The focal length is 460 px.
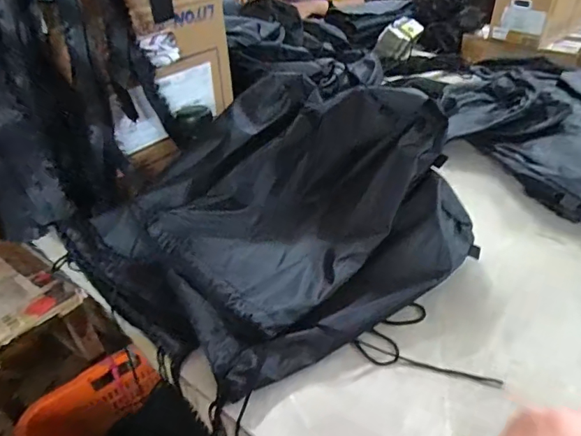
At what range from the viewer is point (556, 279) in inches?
24.12

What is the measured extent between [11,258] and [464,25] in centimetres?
216.2

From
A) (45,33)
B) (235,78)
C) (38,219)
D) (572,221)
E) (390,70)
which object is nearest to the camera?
(45,33)

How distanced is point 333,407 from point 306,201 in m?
0.294

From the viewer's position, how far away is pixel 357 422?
0.473 m

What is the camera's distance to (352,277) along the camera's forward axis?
577mm

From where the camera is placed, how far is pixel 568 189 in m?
0.681

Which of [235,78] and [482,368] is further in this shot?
[235,78]

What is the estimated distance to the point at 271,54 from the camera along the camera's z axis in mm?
940

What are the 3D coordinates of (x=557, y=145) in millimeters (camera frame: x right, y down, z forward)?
(453, -122, 759)

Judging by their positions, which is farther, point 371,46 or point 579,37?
point 579,37

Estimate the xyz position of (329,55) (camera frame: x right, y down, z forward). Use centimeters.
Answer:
(9.4, -39.0, 110.4)

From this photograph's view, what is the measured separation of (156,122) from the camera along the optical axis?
0.755 m

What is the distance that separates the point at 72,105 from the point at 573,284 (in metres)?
0.714

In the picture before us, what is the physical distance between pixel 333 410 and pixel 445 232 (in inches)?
10.50

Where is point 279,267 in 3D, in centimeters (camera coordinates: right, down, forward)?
(-1.4, 6.6, 61.0)

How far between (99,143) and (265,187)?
242mm

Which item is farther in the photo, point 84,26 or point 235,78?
point 235,78

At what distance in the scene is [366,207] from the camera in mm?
645

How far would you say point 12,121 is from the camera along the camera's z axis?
1.906 ft

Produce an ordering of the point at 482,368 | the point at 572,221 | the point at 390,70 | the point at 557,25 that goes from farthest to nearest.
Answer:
the point at 557,25 > the point at 390,70 > the point at 572,221 > the point at 482,368

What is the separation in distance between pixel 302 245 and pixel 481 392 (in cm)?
29.2

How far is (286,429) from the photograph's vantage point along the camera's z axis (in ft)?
1.547
